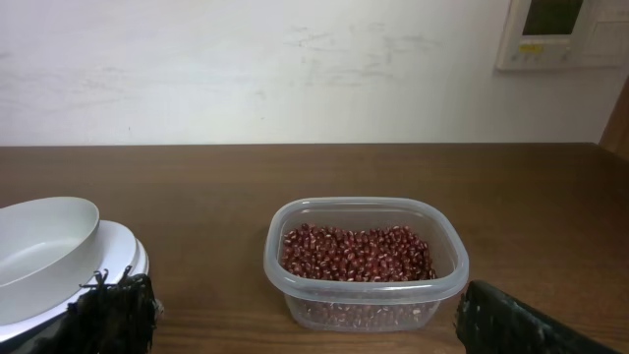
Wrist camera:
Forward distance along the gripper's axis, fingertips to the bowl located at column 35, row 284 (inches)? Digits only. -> 3.9
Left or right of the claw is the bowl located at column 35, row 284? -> left
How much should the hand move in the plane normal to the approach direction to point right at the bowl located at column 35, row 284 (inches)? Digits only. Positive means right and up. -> -7.7, -3.6
